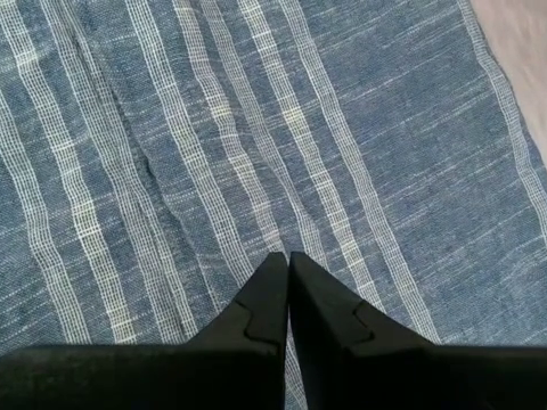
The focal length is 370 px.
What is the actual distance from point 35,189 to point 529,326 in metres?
0.22

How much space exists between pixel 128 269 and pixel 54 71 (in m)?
0.08

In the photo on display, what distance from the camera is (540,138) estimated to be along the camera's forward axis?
7.59 inches

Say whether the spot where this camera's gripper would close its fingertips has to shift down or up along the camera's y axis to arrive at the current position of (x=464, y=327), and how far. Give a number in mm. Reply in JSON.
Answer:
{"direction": "down", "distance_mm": 35}

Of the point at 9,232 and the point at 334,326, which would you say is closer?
the point at 334,326

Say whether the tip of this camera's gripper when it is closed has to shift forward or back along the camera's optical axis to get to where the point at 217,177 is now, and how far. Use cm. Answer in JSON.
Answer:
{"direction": "forward", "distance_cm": 3.2}

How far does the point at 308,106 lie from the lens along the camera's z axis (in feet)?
0.54

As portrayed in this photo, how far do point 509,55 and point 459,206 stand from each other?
8.7 cm

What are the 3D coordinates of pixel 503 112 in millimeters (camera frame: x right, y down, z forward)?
(109, -44, 183)

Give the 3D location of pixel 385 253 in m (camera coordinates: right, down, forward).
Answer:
(0.048, 0.021, 0.164)

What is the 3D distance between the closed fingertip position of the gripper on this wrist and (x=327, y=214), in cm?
5.6

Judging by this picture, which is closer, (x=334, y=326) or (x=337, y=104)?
(x=334, y=326)

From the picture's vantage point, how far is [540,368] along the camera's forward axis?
3.6 cm

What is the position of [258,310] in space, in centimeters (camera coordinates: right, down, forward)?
(-0.3, 2.0, 6.9)

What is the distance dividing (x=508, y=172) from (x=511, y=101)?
0.04 meters

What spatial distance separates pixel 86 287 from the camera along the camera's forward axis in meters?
0.14

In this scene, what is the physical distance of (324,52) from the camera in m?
0.17

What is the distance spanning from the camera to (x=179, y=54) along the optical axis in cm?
14.4

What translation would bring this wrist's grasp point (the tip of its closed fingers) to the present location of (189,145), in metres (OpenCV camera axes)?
(-0.036, -0.042, 0.030)

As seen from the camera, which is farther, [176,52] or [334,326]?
[176,52]

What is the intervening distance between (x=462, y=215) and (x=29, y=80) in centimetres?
19.3

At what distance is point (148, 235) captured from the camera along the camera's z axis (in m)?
0.14

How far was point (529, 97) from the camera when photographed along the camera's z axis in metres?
0.19

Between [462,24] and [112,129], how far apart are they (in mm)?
172

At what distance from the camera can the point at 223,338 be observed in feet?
0.19
